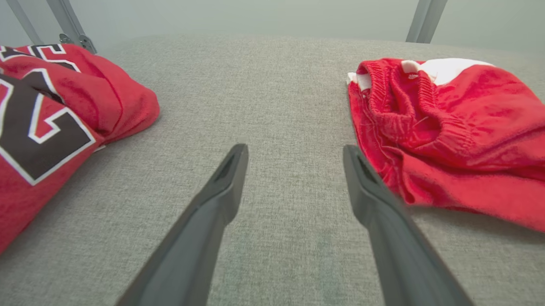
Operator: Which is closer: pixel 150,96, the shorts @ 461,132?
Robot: The shorts @ 461,132
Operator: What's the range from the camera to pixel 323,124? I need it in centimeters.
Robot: About 20.5 cm
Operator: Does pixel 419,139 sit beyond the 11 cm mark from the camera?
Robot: Yes
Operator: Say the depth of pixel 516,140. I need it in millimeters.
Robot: About 131 mm
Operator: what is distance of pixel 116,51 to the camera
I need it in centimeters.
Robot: About 35.2 cm
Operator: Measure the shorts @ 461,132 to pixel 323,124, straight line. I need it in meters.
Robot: About 0.101 m
